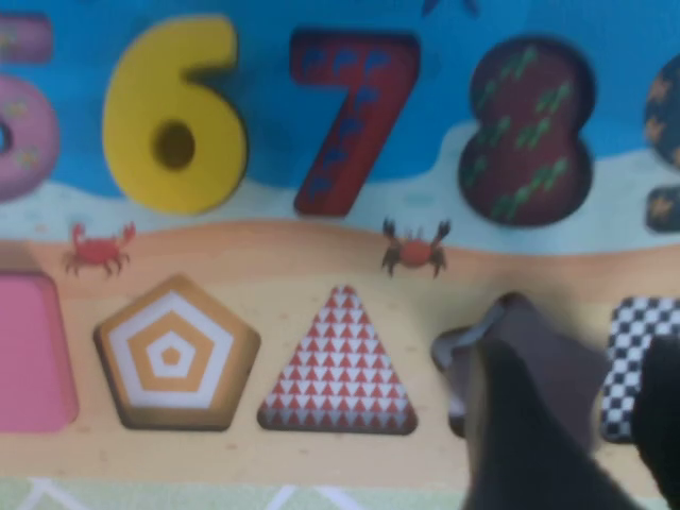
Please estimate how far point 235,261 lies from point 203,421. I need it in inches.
Around 1.6 in.
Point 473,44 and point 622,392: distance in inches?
Around 3.7 in.
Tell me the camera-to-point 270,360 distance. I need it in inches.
Around 6.3 in.
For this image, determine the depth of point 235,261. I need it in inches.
Around 6.2 in.
